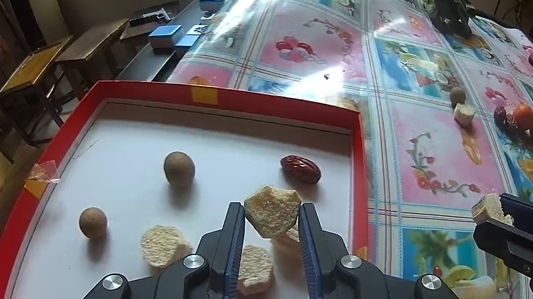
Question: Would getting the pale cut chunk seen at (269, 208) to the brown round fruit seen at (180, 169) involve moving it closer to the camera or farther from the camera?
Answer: farther

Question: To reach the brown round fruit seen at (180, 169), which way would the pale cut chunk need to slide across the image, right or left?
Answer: left

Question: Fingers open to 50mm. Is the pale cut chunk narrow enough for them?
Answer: yes

